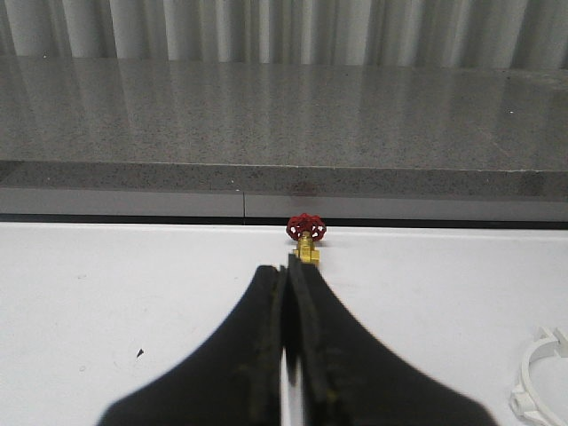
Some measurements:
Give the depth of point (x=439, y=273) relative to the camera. about 526 millimeters
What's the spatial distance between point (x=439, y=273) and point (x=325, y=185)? about 180 millimeters
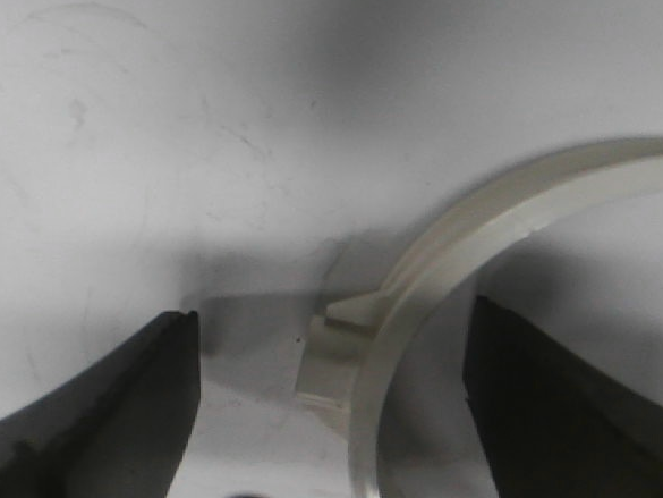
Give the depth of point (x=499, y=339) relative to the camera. about 107 millimeters
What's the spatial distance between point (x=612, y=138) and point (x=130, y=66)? about 102 millimeters
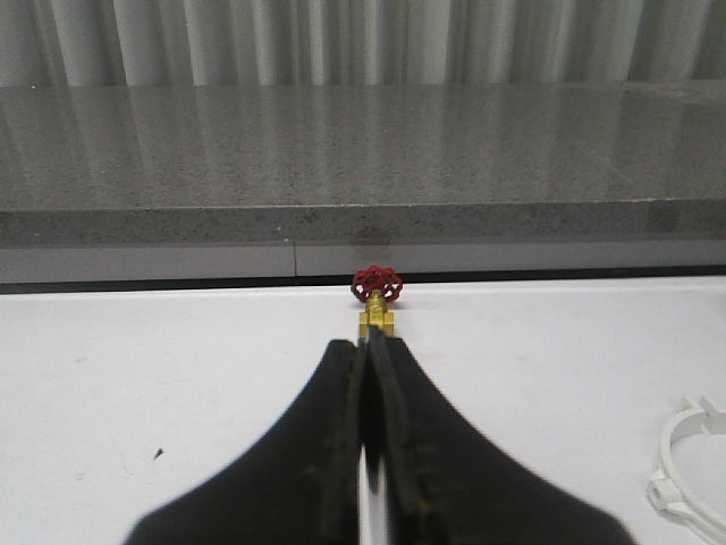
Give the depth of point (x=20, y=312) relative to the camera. about 562 millimeters
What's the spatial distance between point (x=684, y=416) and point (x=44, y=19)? about 1224 millimeters
